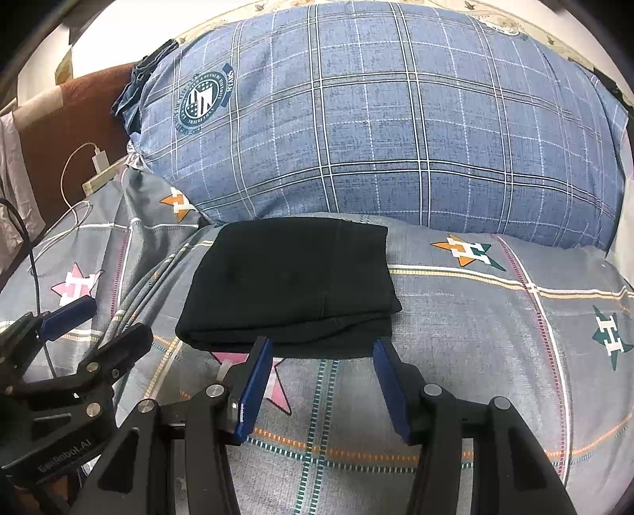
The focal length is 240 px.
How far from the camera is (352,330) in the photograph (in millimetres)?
186

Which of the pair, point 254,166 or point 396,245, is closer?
point 396,245

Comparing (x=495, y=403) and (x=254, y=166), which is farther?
(x=254, y=166)

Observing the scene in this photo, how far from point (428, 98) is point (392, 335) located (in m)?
0.357

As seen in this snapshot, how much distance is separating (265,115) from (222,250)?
0.267 metres

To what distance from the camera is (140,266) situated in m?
0.319

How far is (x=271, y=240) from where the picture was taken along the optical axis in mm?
245

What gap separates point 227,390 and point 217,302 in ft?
0.463

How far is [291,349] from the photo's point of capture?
0.200 meters

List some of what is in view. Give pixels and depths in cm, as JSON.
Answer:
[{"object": "grey bedspread", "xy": [495, 337], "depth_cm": 18.7}, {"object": "pants", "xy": [289, 285], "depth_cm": 20.6}]

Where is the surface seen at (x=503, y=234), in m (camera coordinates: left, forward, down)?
(-0.328, 0.339, -0.081)

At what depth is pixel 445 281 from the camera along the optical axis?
9.96 inches

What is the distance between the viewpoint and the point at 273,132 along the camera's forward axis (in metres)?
0.352

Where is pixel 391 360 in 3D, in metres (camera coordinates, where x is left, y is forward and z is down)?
(-0.031, 0.096, 0.034)

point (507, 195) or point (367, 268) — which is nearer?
point (367, 268)

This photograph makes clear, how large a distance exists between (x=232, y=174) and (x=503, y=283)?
459 mm

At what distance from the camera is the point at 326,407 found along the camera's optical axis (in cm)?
17.2

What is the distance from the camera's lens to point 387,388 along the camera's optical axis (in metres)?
0.092
